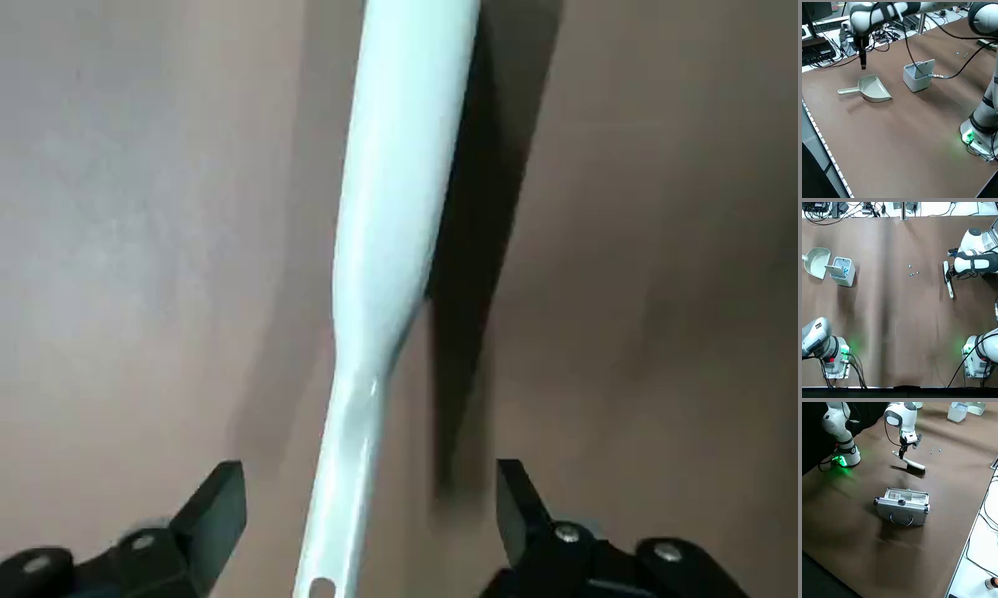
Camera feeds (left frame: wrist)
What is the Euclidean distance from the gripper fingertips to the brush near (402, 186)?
about 10 centimeters
